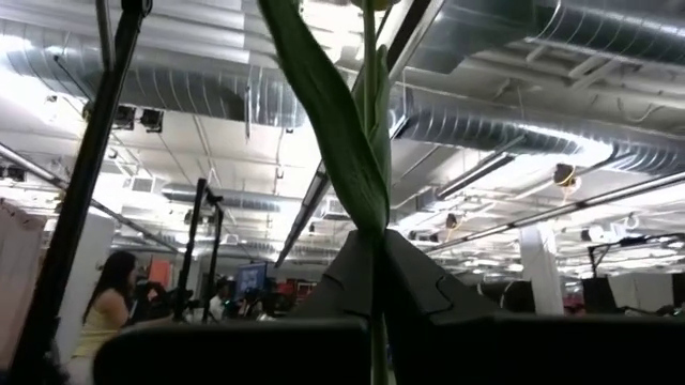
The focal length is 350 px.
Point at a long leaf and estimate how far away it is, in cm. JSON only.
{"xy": [319, 87], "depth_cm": 9.4}
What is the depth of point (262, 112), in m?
2.820
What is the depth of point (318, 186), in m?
3.518
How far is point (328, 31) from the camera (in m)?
2.268
